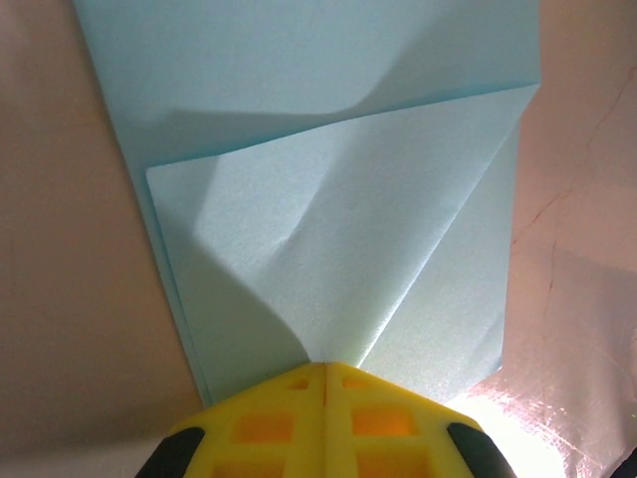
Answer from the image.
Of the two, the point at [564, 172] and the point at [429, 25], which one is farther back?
The point at [564, 172]
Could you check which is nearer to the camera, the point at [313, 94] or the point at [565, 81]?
The point at [313, 94]
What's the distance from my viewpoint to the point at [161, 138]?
6.0 cm
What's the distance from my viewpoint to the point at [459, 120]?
9.3 cm
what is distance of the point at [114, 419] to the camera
7.0 cm
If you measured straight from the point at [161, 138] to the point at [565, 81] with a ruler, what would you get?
11.1 cm
